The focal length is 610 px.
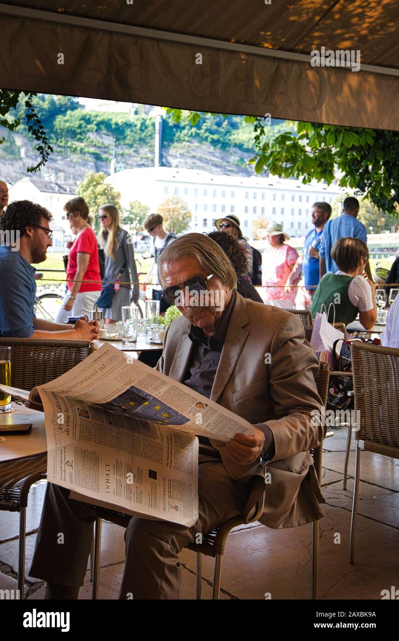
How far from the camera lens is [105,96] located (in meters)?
3.23

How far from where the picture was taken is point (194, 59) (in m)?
3.38

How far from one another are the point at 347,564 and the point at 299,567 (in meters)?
0.22

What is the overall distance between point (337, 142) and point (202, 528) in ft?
19.5

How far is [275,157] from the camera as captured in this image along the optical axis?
7633 mm

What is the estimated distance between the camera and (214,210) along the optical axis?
56.0 ft

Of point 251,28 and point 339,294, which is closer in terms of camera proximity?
point 251,28

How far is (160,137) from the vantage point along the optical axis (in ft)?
56.3

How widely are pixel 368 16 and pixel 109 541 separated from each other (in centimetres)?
323

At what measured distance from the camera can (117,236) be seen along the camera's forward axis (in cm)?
661

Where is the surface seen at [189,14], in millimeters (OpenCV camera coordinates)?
(-54, -1653, 3311)

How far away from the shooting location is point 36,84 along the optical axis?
121 inches

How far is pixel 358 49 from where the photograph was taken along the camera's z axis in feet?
12.4

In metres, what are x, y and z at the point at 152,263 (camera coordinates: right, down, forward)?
(-0.64, -0.78, 8.29)

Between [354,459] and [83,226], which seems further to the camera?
[83,226]

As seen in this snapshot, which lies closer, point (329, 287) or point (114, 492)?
point (114, 492)

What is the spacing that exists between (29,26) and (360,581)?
299 cm

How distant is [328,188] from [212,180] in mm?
3432

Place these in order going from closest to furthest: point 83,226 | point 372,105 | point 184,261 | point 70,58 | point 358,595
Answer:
point 184,261, point 358,595, point 70,58, point 372,105, point 83,226

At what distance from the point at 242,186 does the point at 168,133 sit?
2790 mm

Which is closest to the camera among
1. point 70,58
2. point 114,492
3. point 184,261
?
point 114,492

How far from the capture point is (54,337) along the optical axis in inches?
126

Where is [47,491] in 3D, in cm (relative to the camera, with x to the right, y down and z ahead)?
(-45, 51, 181)
